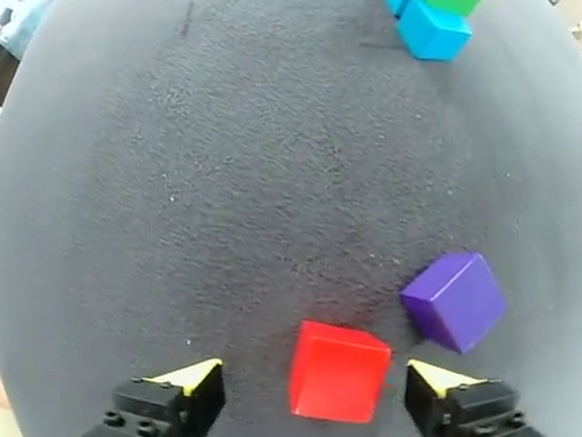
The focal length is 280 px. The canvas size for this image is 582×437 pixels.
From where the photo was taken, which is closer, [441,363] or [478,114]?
[441,363]

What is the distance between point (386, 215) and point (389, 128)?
0.150 feet

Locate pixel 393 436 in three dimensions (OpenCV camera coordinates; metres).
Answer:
(0.051, 0.110, 0.105)

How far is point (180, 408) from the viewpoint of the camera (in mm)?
70

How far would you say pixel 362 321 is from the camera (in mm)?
116

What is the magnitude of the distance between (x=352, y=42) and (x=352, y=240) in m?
0.117

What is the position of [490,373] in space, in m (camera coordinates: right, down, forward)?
(0.112, 0.084, 0.112)

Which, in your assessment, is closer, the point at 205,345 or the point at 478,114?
the point at 205,345

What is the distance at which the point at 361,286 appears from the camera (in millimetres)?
118

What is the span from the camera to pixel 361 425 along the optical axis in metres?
0.106

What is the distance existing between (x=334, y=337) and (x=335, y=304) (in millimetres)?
24

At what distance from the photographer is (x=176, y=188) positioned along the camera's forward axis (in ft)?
0.399

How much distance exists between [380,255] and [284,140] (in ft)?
0.223

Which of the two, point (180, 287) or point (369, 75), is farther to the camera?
point (369, 75)

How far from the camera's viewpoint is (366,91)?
0.134m

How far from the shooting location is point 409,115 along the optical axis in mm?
133

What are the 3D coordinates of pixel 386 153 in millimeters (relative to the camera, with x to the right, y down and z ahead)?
(45, -33, 129)

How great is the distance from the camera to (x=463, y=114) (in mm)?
136

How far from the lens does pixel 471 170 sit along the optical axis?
0.130m

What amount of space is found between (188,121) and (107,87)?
68mm

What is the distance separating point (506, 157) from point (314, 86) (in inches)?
4.77
